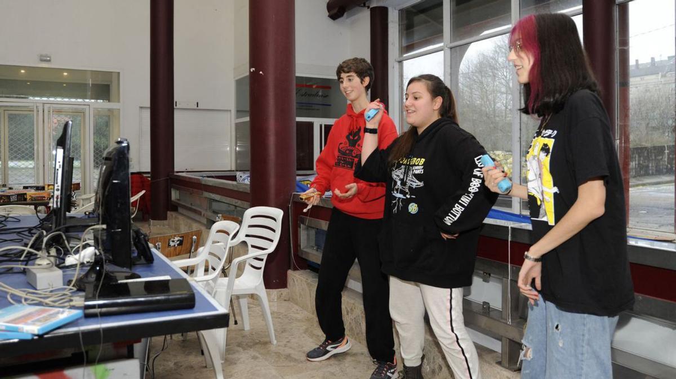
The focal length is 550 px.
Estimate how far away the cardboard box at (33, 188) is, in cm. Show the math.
Edge pixels: (22, 187), (45, 187)
True size ≈ 28.9 cm
Size in the image = 45 − 22 = 23 px
Distance from the camera = focal length × true size / size in the image = 550 × 28.9 / 23 = 691.1 cm
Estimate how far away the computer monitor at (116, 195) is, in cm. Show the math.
Edge pixels: (118, 139), (122, 267)
True size ≈ 37.8 cm
Size in the image = √((122 − 118)² + (267 − 139)²) = 128 px
Distance from the camera = focal length × true size / size in the image = 550 × 37.8 / 128 = 162.4 cm
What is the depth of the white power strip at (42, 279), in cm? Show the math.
Edge pixels: (26, 279), (63, 278)
True size ≈ 11.2 cm
Size in the image = √((63 − 26)² + (279 − 278)²) = 37 px
Distance from the camera = focal length × true size / size in the image = 550 × 11.2 / 37 = 166.5 cm
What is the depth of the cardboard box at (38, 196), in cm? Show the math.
Edge pixels: (26, 196), (51, 196)
True size ≈ 26.7 cm
Size in the image = 51 − 26 = 25 px
Distance from the camera = focal length × true size / size in the image = 550 × 26.7 / 25 = 587.4 cm
